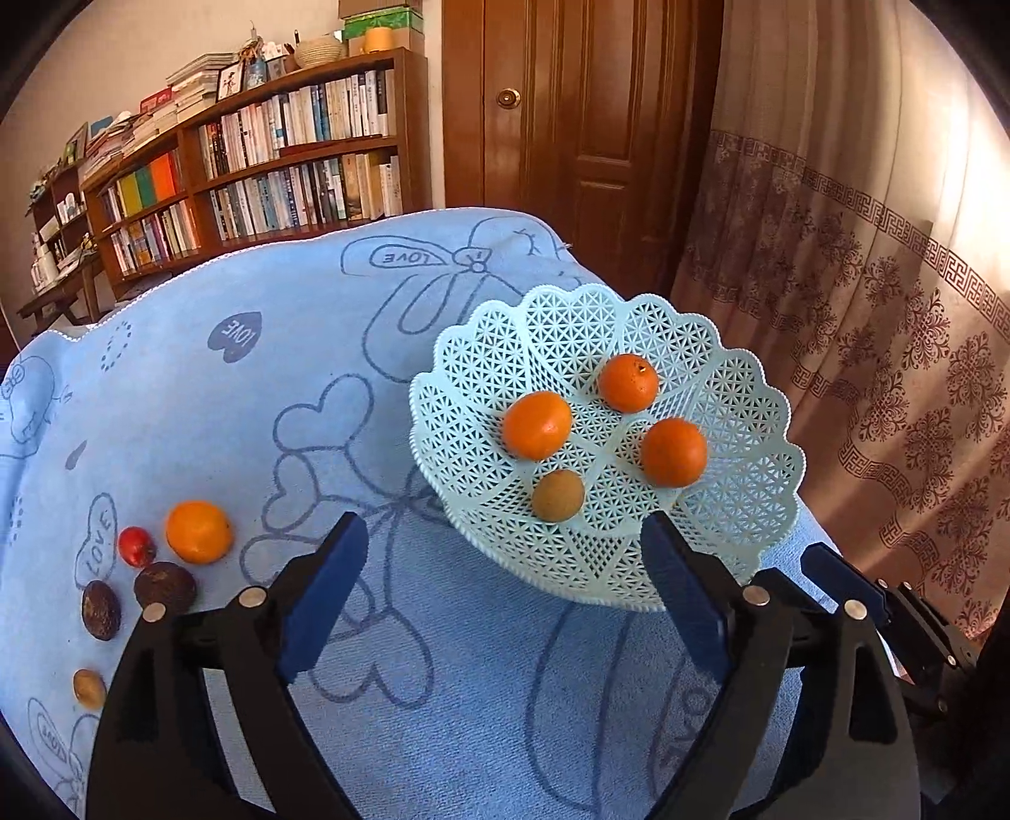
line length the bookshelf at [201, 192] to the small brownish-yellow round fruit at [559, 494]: 151 centimetres
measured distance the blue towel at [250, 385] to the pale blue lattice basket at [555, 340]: 23 centimetres
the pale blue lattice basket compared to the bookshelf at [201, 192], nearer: The pale blue lattice basket
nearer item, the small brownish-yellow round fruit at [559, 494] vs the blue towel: The small brownish-yellow round fruit
